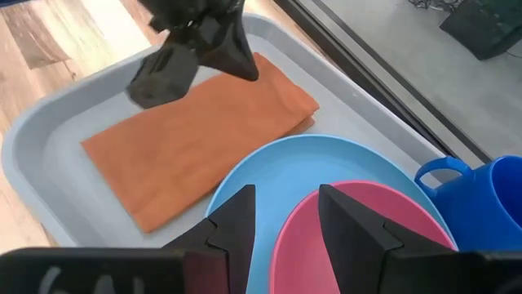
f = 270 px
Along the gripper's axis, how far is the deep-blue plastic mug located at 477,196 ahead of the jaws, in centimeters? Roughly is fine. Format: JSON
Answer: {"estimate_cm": 12}
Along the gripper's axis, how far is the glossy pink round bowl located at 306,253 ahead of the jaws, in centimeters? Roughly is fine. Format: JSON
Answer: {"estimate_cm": 8}
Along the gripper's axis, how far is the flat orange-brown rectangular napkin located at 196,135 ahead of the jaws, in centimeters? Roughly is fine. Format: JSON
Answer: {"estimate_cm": 18}
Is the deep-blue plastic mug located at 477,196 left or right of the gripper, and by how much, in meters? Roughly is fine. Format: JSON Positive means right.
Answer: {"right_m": 0.19}
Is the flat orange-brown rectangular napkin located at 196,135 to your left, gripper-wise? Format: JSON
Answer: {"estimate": true}
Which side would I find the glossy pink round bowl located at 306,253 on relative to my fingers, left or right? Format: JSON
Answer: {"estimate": "right"}
